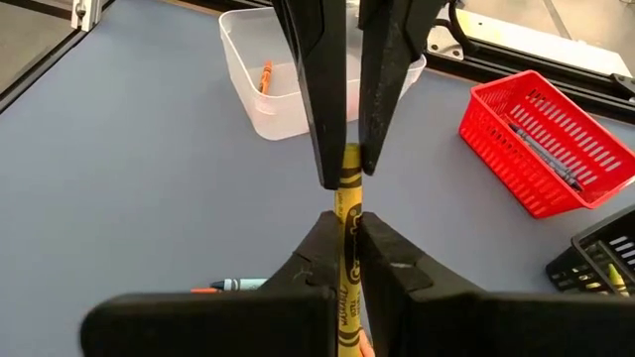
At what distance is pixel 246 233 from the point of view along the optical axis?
0.868ft

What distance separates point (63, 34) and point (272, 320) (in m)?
0.466

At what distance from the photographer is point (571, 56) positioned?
516 millimetres

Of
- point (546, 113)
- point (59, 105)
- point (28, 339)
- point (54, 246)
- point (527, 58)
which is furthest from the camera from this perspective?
point (527, 58)

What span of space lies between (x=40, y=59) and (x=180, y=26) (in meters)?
0.151

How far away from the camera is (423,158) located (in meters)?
0.345

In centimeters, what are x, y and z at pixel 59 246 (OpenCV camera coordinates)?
(-18.9, 5.1, 23.4)

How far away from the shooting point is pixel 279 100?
266 millimetres

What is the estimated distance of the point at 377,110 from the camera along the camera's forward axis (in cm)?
8.7

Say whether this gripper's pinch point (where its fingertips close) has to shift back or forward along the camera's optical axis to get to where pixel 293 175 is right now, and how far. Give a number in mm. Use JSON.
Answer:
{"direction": "forward", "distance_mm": 195}

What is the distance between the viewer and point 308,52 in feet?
0.261

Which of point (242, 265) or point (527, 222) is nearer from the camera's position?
point (242, 265)

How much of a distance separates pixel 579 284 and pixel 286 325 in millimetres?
318

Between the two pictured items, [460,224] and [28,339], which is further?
[460,224]

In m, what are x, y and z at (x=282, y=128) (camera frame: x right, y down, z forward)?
(-0.034, -0.046, 0.306)

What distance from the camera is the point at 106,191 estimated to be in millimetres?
264

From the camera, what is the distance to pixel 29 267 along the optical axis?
0.733 feet

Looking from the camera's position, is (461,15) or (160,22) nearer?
(160,22)

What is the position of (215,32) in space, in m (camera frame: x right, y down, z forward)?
(-0.130, -0.184, 0.409)

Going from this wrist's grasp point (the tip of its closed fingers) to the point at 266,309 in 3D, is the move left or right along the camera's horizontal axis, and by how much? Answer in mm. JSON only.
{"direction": "left", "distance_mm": 16}

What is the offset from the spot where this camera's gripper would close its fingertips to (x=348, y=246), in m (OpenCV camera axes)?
(-0.001, 0.003, -0.009)

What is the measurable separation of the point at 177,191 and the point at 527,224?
1.090ft

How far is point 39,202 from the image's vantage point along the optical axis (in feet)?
0.818

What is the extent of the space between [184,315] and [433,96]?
1.383 feet

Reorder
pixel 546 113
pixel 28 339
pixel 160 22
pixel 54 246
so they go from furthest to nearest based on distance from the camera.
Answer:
pixel 160 22 → pixel 546 113 → pixel 54 246 → pixel 28 339

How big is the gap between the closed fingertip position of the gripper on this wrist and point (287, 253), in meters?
0.161

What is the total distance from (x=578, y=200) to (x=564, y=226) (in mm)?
68
